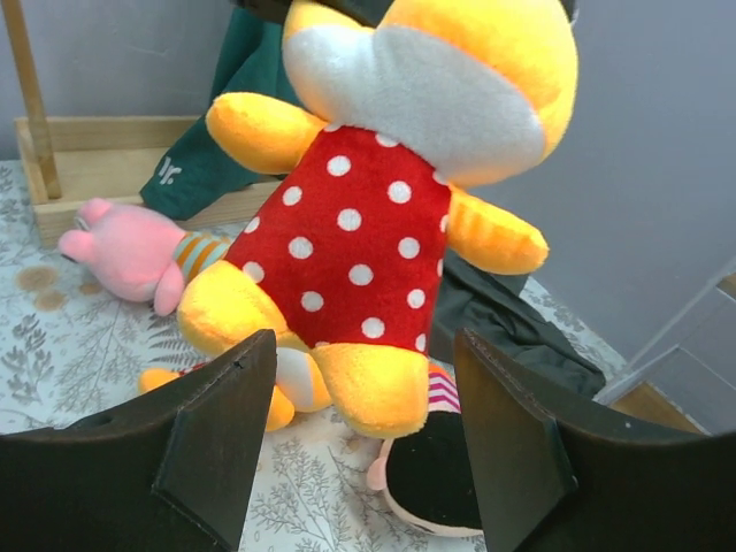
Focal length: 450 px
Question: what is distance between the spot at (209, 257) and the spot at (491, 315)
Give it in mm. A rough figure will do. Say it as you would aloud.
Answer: Three hundred sixty millimetres.

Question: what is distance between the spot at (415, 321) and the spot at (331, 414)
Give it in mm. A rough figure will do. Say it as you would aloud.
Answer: Three hundred twenty-one millimetres.

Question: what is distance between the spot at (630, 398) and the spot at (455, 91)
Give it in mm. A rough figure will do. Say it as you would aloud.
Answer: Five hundred fifty-six millimetres.

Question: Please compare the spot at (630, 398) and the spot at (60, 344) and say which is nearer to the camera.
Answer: The spot at (60, 344).

